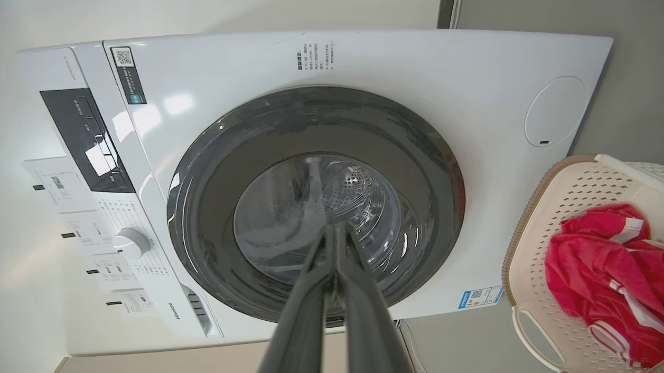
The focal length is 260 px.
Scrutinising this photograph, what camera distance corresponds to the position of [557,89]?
0.43 meters

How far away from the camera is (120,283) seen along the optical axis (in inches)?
23.35

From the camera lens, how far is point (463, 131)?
1.432 ft

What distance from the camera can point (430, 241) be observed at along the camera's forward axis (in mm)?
486

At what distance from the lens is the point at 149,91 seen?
0.36 metres

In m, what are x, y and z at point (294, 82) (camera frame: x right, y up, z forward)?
(-0.051, 0.142, 0.364)

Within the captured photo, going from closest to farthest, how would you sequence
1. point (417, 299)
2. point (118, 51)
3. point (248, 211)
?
point (118, 51)
point (248, 211)
point (417, 299)

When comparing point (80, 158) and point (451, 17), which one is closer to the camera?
point (80, 158)

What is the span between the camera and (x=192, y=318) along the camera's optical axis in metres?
0.61

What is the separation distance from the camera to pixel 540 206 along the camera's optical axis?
409 mm

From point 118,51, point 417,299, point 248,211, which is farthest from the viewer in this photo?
point 417,299

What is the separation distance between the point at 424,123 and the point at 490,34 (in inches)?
6.21

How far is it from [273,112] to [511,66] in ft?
1.20

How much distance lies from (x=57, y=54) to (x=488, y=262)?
33.58 inches

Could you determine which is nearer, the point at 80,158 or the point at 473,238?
the point at 80,158

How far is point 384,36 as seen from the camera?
35.6cm

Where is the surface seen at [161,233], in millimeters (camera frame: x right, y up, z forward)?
(-322, -89, 481)

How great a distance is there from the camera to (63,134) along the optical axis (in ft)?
1.31

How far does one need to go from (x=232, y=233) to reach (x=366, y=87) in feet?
1.06

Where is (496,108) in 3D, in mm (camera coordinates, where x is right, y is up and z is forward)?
(268, 128, 427)

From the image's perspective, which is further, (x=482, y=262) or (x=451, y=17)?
(x=451, y=17)

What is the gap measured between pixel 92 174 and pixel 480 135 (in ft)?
2.17

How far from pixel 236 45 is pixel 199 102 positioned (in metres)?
0.09
